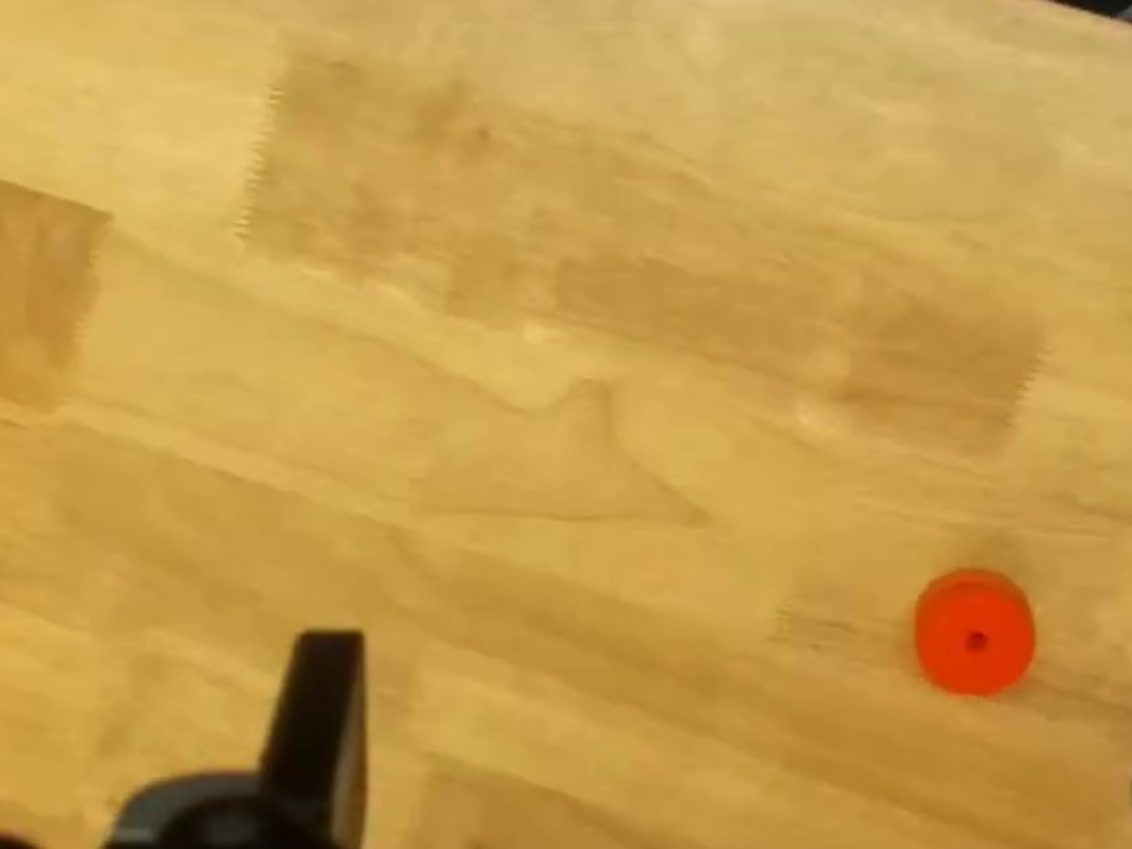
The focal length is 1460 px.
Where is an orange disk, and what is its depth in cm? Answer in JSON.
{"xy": [973, 612], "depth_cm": 47.4}
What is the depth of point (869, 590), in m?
0.50
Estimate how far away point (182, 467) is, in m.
0.54
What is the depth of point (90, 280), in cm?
53.3
